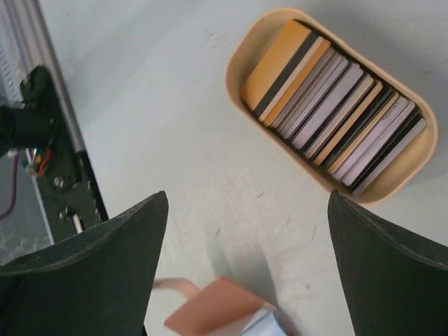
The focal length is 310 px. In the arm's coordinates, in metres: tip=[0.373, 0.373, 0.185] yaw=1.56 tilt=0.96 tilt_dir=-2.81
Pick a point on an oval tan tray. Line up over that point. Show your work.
Oval tan tray: pixel (411, 160)
Where the gripper would land: (311, 183)
Gap right in the picture ≈ 0.077 m
Gap up in the picture ≈ 0.019 m
Picture right, in the arm's axes = (cos(yaw), sin(yaw)) = (cos(1.56), sin(1.56)) = (0.011, 1.000)
Picture up, in the arm's axes = (-sin(yaw), cos(yaw)) = (-1.000, 0.011)
Move = gap right × picture right + gap up × picture up = 0.077 × (0.011, 1.000) + 0.019 × (-1.000, 0.011) = (-0.018, 0.077) m
Goal = tip + move = (0.373, 0.373) + (-0.018, 0.077) = (0.355, 0.450) m
Distance to move = √((-0.018)² + 0.077²) = 0.079 m
Lined up already (within 0.02 m)? 0.079 ≥ 0.02, so no
